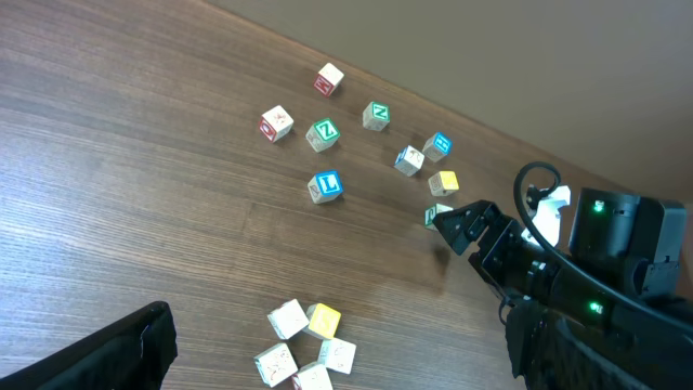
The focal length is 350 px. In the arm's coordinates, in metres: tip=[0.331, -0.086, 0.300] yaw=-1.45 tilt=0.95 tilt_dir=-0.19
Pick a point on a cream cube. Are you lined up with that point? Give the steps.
Cream cube: pixel (287, 317)
Where the gripper would land if it went straight down: (222, 346)
Error right in the picture ≈ 0.058 m
Error up in the picture ≈ 0.028 m
Picture right, in the arm's axes = (cos(yaw), sin(yaw)) = (cos(-1.45), sin(-1.45)) = (0.121, -0.993)
Picture up, in the arm's axes = (-sin(yaw), cos(yaw)) = (0.993, 0.121)
Move = error right × picture right + error up × picture up = 0.058 × (0.121, -0.993) + 0.028 × (0.993, 0.121) = (0.035, -0.054) m
Target = tip + move = (0.331, -0.086) + (0.035, -0.054) = (0.366, -0.140) m
Distance to move = √(0.035² + (-0.054)²) = 0.064 m
Lined up (within 0.02 m)? 0.064 ≥ 0.02, so no
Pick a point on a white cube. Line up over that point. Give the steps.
White cube: pixel (338, 350)
Where the gripper would land if it went straight down: (222, 346)
Error right in the picture ≈ 0.117 m
Error up in the picture ≈ -0.002 m
Picture right, in the arm's axes = (cos(yaw), sin(yaw)) = (cos(-1.45), sin(-1.45)) = (0.121, -0.993)
Picture up, in the arm's axes = (-sin(yaw), cos(yaw)) = (0.993, 0.121)
Move = error right × picture right + error up × picture up = 0.117 × (0.121, -0.993) + (-0.002) × (0.993, 0.121) = (0.012, -0.116) m
Target = tip + move = (0.331, -0.086) + (0.012, -0.116) = (0.343, -0.202) m
Distance to move = √(0.012² + (-0.116)²) = 0.117 m
Lined up to begin with (within 0.02 m)? 0.117 ≥ 0.02, so no
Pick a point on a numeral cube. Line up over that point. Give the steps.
Numeral cube: pixel (275, 122)
Where the gripper would land if it went straight down: (222, 346)
Error right in the picture ≈ 0.023 m
Error up in the picture ≈ 0.261 m
Picture right, in the arm's axes = (cos(yaw), sin(yaw)) = (cos(-1.45), sin(-1.45)) = (0.121, -0.993)
Picture up, in the arm's axes = (-sin(yaw), cos(yaw)) = (0.993, 0.121)
Move = error right × picture right + error up × picture up = 0.023 × (0.121, -0.993) + 0.261 × (0.993, 0.121) = (0.262, 0.009) m
Target = tip + move = (0.331, -0.086) + (0.262, 0.009) = (0.593, -0.077) m
Distance to move = √(0.262² + 0.009²) = 0.262 m
Lined up to begin with (within 0.02 m)? 0.262 ≥ 0.02, so no
